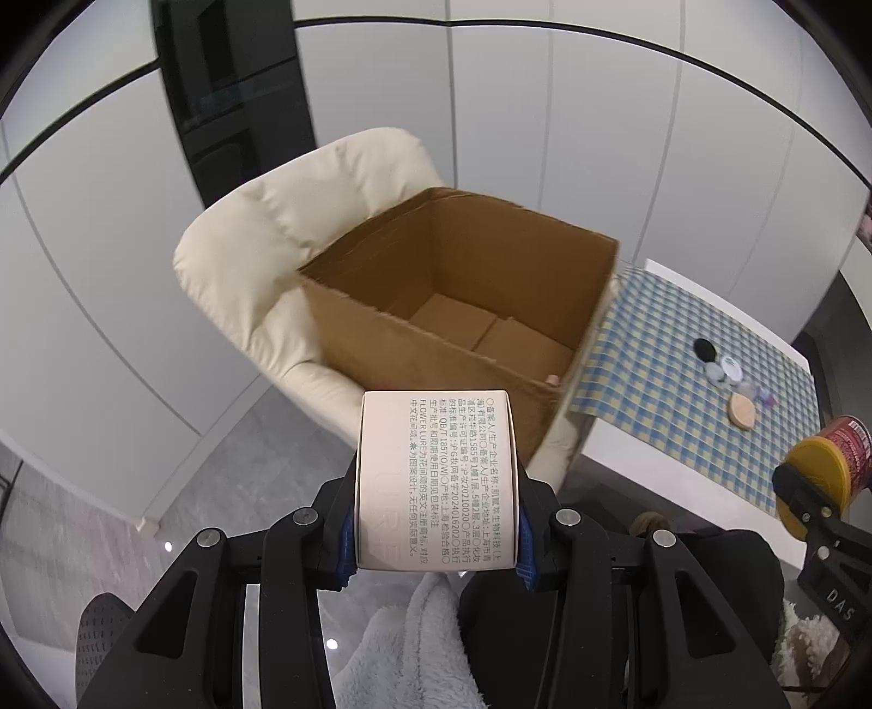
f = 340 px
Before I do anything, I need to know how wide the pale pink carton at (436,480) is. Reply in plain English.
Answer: Somewhere near 4.3 cm.
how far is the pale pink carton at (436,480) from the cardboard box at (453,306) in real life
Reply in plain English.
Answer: roughly 54.7 cm
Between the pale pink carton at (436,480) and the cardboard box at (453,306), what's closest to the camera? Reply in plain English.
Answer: The pale pink carton is nearer.
